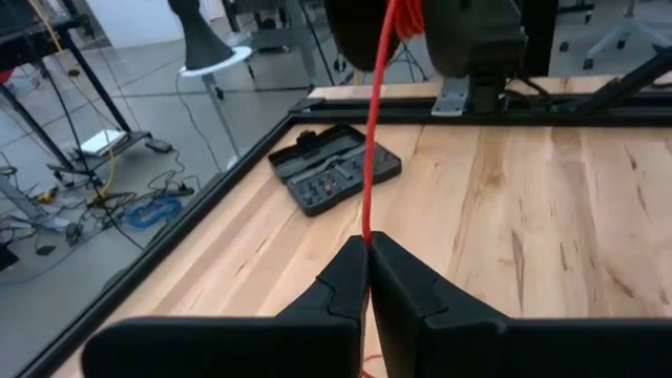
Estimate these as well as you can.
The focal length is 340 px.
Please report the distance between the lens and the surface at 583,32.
256.3 centimeters.

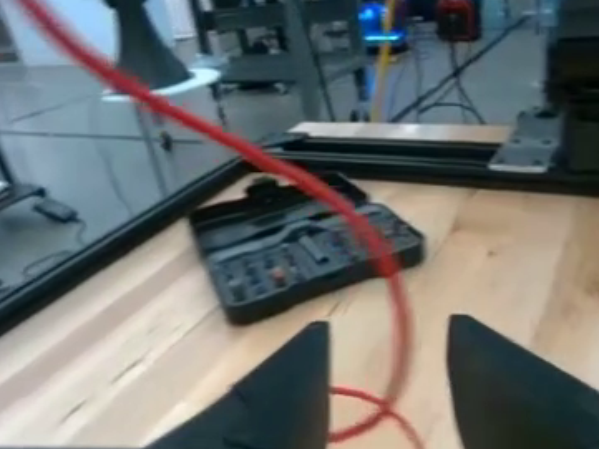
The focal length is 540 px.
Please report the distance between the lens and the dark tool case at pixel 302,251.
41.5 centimeters.

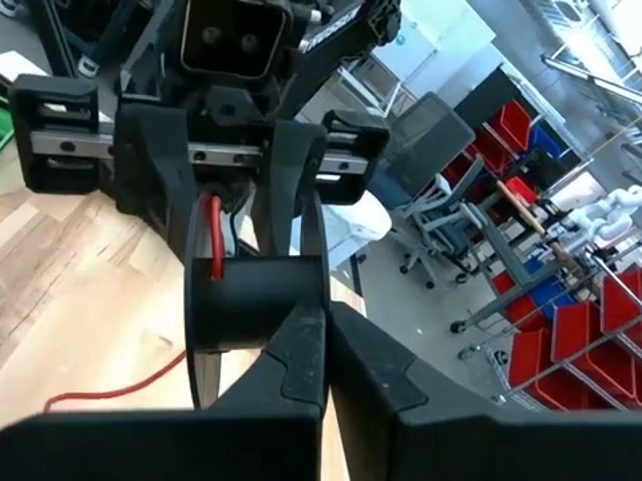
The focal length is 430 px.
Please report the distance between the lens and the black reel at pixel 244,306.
11.2 centimeters.

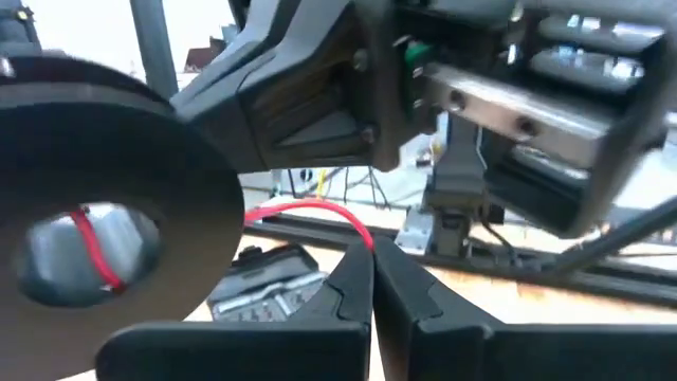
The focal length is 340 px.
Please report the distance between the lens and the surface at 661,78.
6.5 centimeters.

